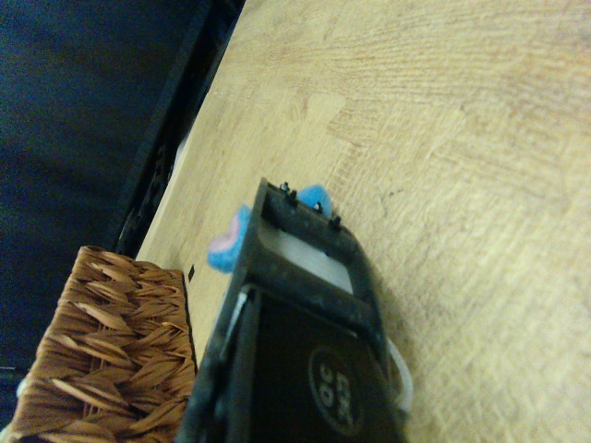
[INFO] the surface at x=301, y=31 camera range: 22.3 cm
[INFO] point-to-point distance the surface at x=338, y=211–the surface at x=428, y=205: 3.9 cm
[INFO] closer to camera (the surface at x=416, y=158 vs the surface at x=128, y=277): the surface at x=416, y=158
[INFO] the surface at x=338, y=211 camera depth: 12.2 cm
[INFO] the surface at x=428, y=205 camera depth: 9.0 cm
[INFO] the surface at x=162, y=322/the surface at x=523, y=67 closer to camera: the surface at x=523, y=67
